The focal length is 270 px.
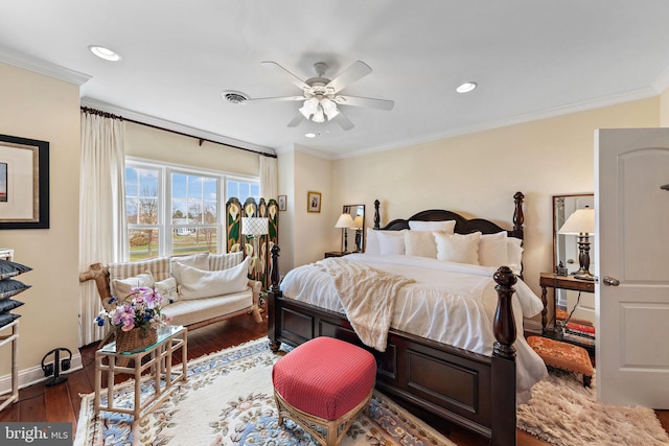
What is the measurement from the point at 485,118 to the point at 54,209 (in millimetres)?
4618

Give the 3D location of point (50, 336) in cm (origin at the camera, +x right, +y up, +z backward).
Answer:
(-241, -97, -227)

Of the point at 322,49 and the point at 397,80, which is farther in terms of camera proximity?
the point at 397,80

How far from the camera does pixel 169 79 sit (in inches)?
96.5

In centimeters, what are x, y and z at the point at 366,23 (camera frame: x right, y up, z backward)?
(21, 129, -172)

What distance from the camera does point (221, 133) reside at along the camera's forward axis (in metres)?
3.99

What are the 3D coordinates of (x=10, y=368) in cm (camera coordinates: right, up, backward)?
(-255, -114, -211)

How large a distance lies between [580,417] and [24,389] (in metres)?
4.11

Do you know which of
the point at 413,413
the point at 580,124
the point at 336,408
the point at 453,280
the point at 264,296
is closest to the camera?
the point at 336,408

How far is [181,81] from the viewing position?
8.16 ft

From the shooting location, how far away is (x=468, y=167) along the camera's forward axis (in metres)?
3.75

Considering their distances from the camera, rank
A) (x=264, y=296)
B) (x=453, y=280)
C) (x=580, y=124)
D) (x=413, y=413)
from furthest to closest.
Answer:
(x=264, y=296), (x=580, y=124), (x=453, y=280), (x=413, y=413)

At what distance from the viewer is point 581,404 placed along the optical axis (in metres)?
1.94

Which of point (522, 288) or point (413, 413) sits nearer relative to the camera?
point (413, 413)

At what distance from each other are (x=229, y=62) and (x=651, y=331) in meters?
3.78

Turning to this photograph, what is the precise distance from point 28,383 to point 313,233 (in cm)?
368

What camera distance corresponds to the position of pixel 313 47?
6.44 feet

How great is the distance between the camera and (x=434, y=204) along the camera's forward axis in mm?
4074

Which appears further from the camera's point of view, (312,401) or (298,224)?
(298,224)

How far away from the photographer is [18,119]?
2.12 metres

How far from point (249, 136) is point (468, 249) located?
3.47 metres

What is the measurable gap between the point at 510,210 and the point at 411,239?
51.2 inches

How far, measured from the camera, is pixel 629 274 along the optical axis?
6.42 ft
